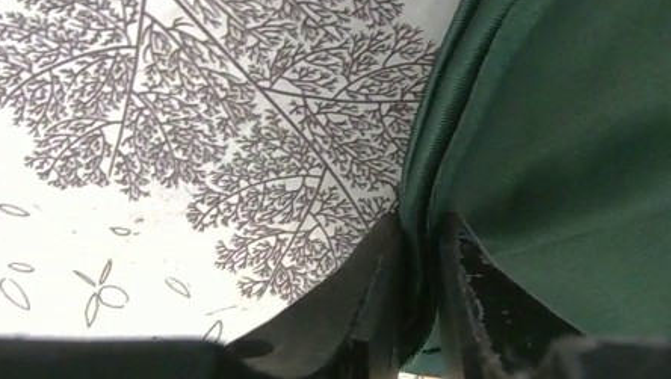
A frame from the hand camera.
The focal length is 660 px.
Depth-wise, of the spot at pixel (126, 233) and the spot at pixel (640, 92), the nearer is the spot at pixel (640, 92).
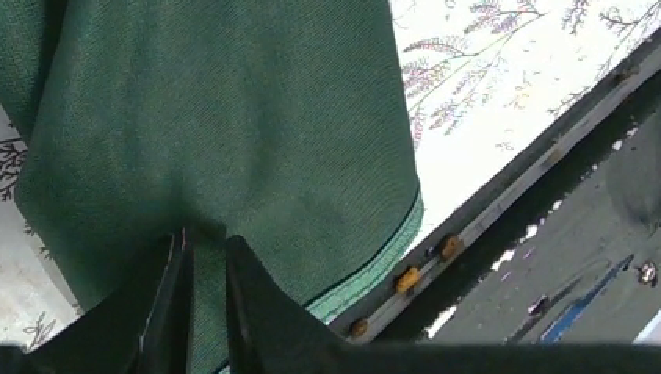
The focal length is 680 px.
Depth-wise, of the spot at pixel (88, 357) and the spot at pixel (60, 299), the nearer is the spot at pixel (88, 357).
